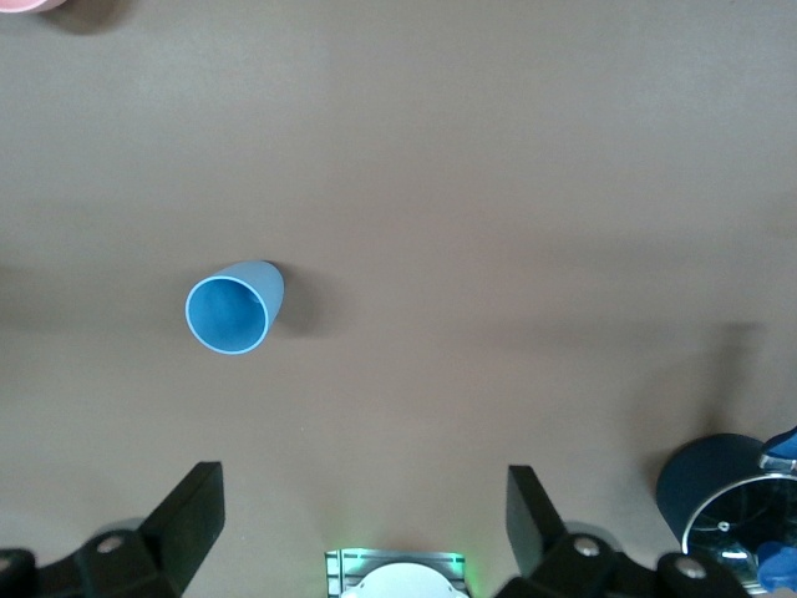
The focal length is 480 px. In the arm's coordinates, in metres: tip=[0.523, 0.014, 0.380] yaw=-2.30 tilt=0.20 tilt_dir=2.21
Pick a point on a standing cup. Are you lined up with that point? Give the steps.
Standing cup: at (232, 309)
Where the gripper would land: (401, 249)
Gap right in the picture: about -0.180 m
Gap up in the picture: about -0.055 m
Picture right, in the arm's axes = (cos(yaw), sin(yaw)) = (cos(-2.30), sin(-2.30)) = (-0.666, -0.746)
Picture up, in the arm's axes = (-sin(yaw), cos(yaw)) = (0.746, -0.666)
Move = gap right * picture right + gap up * picture up = -0.180 * (-0.666, -0.746) + (-0.055) * (0.746, -0.666) = (0.079, 0.171) m
New position = tip + move = (0.523, 0.014) + (0.079, 0.171) = (0.602, 0.185) m
Distance to move = sqrt(0.079^2 + 0.171^2) = 0.188 m
Lined up (within 0.02 m)? 0.188 >= 0.02, so no
